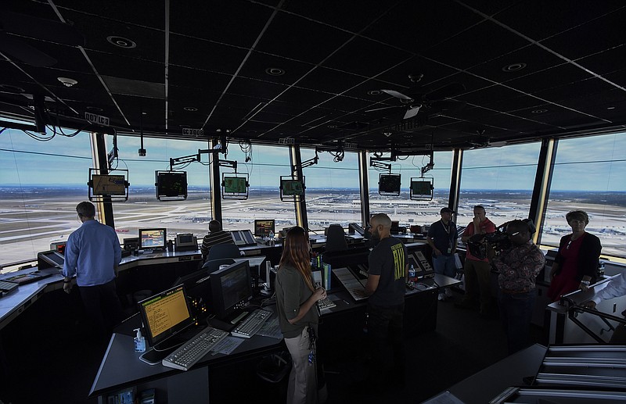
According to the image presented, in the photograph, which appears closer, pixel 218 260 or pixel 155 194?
pixel 218 260

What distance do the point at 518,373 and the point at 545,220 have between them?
6318mm

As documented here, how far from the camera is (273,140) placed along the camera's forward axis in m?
7.36

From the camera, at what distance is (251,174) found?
728cm

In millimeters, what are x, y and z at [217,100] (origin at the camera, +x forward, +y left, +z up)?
(4160, 1363, 1447)

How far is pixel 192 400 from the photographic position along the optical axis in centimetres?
202

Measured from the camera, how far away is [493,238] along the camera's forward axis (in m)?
3.15

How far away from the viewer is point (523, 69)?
3.00 meters

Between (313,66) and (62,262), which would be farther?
(62,262)

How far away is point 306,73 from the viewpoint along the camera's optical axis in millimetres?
3172

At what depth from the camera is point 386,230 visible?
280 centimetres

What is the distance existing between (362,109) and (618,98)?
11.0 ft

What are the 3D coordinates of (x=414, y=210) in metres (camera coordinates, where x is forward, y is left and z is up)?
(9.02, -3.12, -0.27)

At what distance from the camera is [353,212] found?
8.98 metres

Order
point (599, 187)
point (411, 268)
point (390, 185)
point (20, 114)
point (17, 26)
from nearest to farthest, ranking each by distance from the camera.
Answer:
point (17, 26) → point (411, 268) → point (20, 114) → point (599, 187) → point (390, 185)

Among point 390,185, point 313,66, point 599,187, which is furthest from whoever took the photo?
point 390,185

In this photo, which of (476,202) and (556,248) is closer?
(556,248)

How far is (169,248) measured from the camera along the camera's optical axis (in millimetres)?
5926

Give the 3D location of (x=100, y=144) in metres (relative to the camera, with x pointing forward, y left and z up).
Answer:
(5.73, 4.16, 1.12)

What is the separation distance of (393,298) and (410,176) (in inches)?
221

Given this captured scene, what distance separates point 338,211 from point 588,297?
6240 millimetres

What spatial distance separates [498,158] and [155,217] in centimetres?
827

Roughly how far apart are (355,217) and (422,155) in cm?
269
